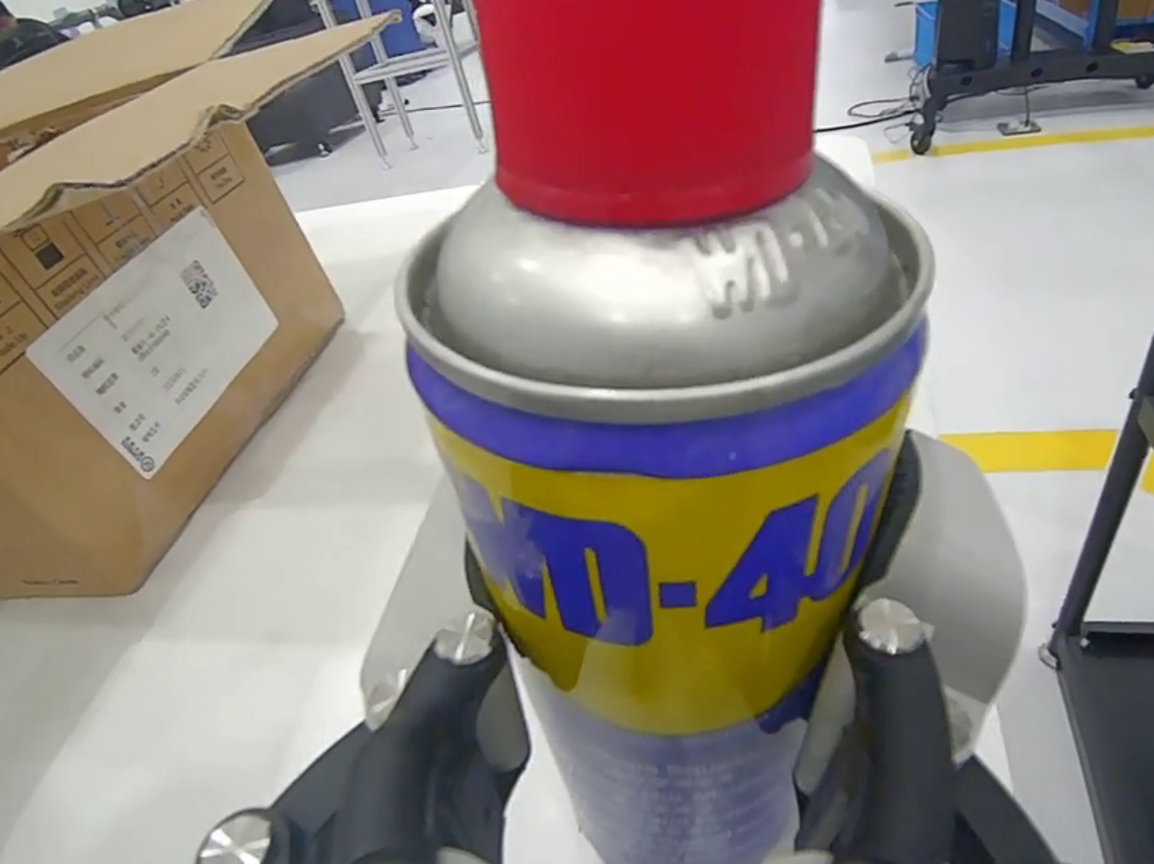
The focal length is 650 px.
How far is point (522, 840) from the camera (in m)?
0.183
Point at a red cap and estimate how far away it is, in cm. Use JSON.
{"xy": [648, 4], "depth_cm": 5.1}
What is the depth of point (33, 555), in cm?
26.6
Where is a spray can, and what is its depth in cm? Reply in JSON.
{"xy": [661, 394], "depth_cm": 6.0}
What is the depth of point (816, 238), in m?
0.065
